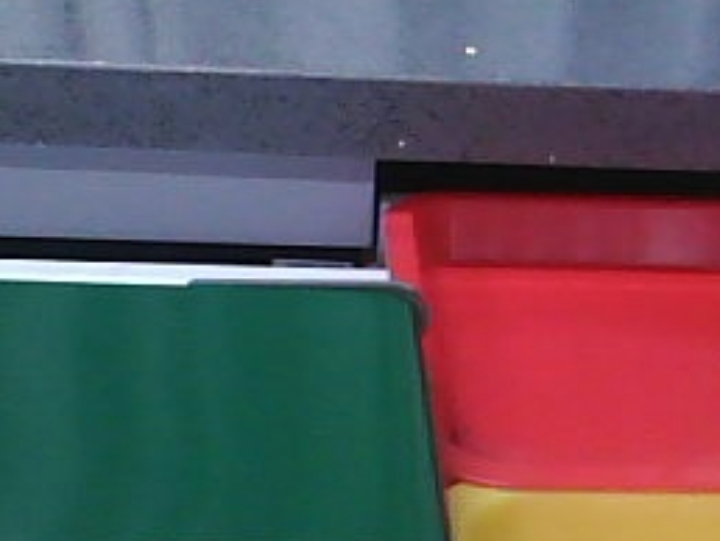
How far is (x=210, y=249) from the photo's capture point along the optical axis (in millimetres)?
657

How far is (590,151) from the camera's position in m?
0.610

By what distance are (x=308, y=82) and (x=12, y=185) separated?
14.9cm

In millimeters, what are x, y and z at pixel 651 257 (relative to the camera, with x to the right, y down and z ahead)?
(137, -6, 640)

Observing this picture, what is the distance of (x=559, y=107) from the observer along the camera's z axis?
60.2 cm

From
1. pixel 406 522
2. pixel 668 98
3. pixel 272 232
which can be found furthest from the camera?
pixel 272 232

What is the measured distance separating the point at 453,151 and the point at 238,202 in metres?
0.106

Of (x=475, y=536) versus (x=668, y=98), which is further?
(x=668, y=98)

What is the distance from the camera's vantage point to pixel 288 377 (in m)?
0.403

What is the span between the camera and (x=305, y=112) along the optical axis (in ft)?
1.978

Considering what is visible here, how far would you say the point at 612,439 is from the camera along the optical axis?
50.6 cm

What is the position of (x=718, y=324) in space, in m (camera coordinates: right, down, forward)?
(0.156, 0.024, 0.596)

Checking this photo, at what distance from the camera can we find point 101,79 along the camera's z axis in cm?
59.6

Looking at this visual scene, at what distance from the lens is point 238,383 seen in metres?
0.399

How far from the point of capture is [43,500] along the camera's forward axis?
13.45 inches

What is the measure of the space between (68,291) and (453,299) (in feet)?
0.700

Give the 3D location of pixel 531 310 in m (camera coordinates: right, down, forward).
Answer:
(0.076, 0.018, 0.603)

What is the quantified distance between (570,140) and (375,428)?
0.265m

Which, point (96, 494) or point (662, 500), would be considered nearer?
point (96, 494)

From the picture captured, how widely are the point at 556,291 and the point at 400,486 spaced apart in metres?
0.284

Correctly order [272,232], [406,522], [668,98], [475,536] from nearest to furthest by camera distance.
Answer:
[406,522] < [475,536] < [668,98] < [272,232]

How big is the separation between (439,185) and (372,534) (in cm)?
32.5
